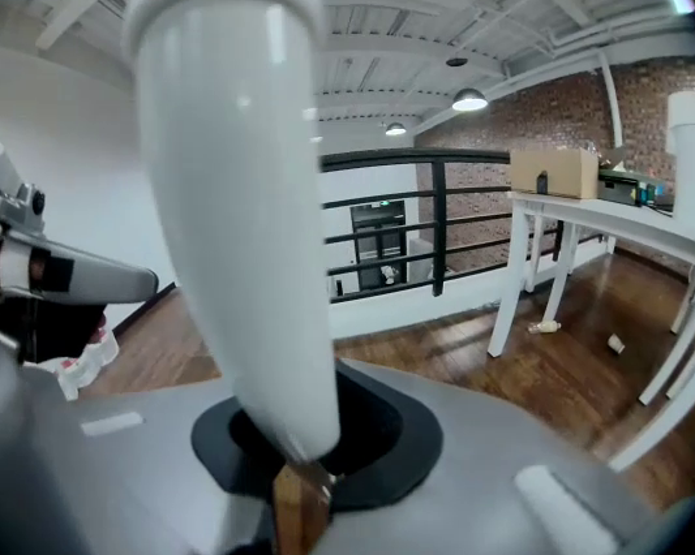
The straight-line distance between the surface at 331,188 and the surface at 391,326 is 17 ft.
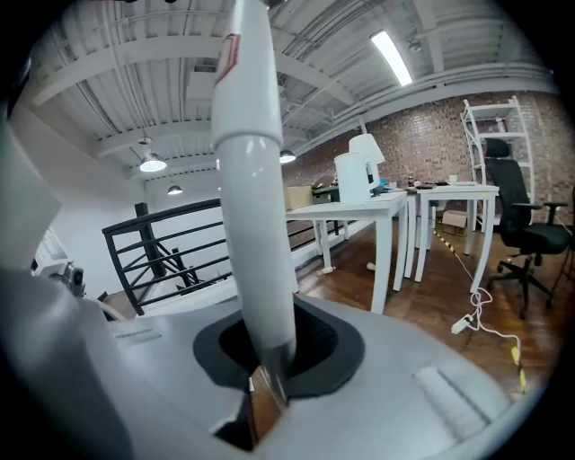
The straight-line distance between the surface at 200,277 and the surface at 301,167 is 20 ft.
